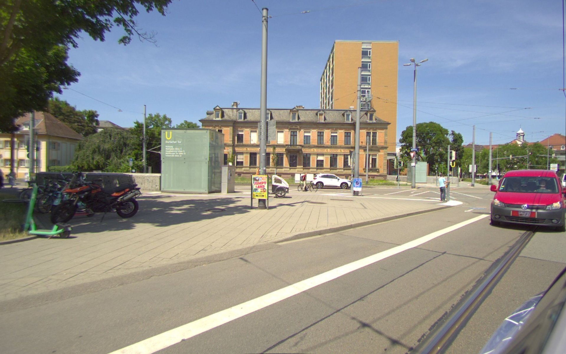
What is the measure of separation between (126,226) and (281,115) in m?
52.0

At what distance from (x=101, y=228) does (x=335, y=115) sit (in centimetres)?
5379

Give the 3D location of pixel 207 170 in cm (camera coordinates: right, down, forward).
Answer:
(-468, -17, 1901)

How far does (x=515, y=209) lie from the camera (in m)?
8.65

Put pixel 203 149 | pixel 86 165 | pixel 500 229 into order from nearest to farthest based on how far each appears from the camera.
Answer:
pixel 500 229
pixel 203 149
pixel 86 165

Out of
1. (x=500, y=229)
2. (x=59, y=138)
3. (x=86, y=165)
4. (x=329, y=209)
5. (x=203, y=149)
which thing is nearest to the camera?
(x=500, y=229)

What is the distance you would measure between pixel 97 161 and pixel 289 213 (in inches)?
2022

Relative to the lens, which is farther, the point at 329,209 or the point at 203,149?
the point at 203,149

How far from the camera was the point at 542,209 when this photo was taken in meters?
8.22

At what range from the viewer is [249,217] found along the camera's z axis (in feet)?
29.6

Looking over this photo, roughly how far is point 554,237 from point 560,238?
0.20 meters

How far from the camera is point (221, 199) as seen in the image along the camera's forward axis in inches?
568

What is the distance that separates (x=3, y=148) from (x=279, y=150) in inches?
1920

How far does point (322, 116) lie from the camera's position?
5634 cm

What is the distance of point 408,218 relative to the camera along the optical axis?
34.1 ft

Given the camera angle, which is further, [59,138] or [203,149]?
[59,138]

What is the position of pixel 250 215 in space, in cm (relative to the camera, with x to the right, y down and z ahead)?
(-91, 128, 925)

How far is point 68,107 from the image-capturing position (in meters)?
73.6

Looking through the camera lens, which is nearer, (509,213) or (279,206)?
(509,213)

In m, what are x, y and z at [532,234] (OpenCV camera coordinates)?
(6.81, 1.57, 7.85)

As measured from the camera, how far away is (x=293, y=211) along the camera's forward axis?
10.3m

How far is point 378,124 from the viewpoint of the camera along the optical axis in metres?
55.0

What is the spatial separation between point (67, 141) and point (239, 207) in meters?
60.8
